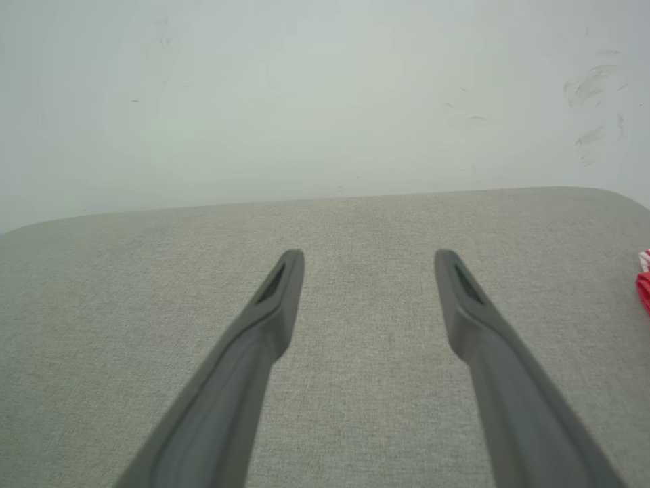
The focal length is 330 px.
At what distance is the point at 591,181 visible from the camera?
588 millimetres

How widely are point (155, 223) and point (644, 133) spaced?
33.98 inches

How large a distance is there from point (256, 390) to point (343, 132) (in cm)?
61.9

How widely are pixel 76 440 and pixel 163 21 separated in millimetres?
640

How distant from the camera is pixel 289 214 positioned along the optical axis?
0.499 meters

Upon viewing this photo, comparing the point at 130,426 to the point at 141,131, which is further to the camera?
the point at 141,131

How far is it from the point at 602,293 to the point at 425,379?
191 mm

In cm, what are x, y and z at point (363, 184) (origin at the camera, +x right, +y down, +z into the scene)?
(8.2, -12.5, 68.9)

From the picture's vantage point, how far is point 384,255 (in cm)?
36.9

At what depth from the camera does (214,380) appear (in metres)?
0.068

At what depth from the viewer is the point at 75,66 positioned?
0.676m

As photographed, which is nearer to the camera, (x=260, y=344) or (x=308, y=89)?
(x=260, y=344)

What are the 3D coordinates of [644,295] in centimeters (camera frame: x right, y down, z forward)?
(27.8, 4.6, 25.1)

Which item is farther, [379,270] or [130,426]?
[379,270]

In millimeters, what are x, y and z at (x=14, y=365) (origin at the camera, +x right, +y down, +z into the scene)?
(-286, 112, 327)

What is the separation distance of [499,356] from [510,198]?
44.7 centimetres

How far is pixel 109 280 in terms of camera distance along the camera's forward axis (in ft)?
1.383

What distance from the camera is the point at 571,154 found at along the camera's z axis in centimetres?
57.0

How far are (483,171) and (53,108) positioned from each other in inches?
35.37

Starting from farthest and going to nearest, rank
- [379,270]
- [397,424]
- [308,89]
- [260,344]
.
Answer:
[308,89]
[379,270]
[397,424]
[260,344]

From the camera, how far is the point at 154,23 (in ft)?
1.979

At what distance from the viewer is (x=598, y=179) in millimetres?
583

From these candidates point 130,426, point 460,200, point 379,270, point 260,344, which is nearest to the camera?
point 260,344
